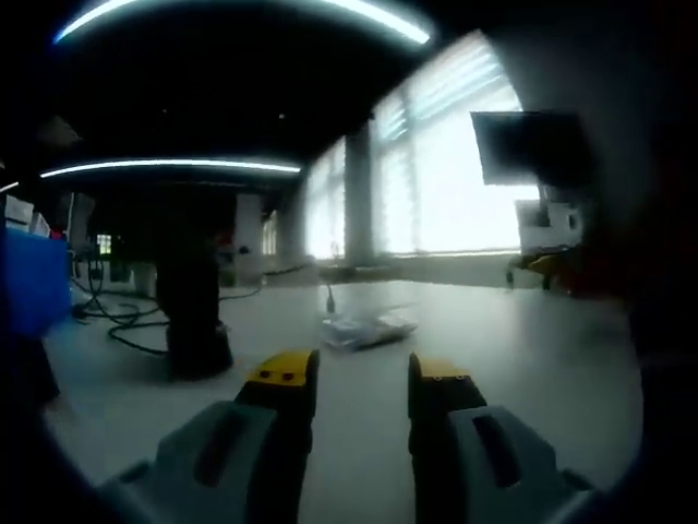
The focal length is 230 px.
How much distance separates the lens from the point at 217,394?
0.628 feet

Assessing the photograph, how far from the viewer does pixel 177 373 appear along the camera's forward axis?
0.206 metres
